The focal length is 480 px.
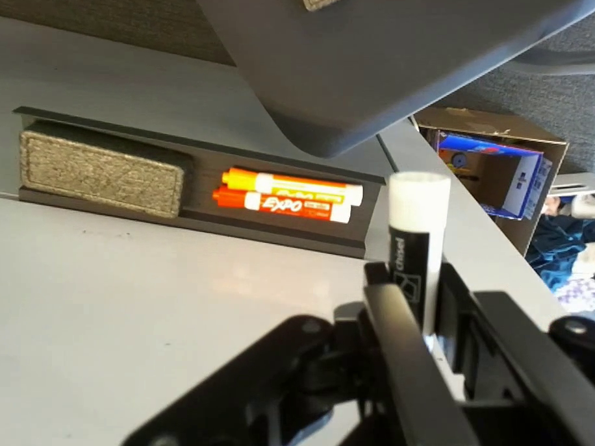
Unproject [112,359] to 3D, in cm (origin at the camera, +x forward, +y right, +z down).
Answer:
(28.2, -10.7, 8.0)

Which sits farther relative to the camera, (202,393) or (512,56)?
(512,56)

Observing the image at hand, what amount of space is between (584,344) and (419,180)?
0.197ft

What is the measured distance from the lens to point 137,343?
11.72 inches

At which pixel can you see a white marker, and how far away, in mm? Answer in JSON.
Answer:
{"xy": [416, 246], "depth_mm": 143}

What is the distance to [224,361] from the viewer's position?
11.70 inches

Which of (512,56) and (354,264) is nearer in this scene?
(354,264)

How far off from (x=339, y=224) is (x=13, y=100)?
50.2cm

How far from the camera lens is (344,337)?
0.12 m

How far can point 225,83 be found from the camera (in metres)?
1.06

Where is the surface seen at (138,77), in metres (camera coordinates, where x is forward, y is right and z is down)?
(0.947, -0.307, -0.282)

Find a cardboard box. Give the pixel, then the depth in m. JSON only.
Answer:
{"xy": [481, 119], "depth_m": 1.195}

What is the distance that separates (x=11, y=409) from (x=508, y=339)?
240 millimetres

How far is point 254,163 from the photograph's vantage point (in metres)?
0.42

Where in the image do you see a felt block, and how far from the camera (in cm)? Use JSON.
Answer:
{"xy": [101, 170], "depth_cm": 39.9}

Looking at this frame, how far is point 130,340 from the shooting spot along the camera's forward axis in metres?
0.30

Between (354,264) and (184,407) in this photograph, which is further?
(354,264)

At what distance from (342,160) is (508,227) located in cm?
70.4

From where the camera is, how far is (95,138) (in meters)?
0.40

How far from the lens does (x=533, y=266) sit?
1306 mm
